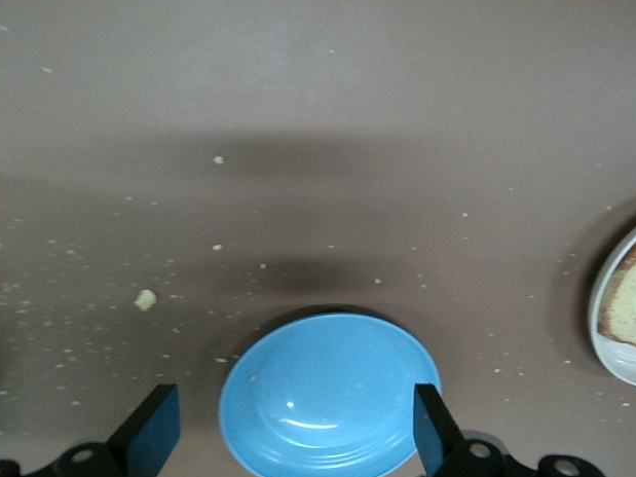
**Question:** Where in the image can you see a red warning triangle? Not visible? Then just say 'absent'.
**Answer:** absent

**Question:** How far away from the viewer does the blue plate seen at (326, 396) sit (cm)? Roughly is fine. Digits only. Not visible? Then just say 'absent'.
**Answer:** 37

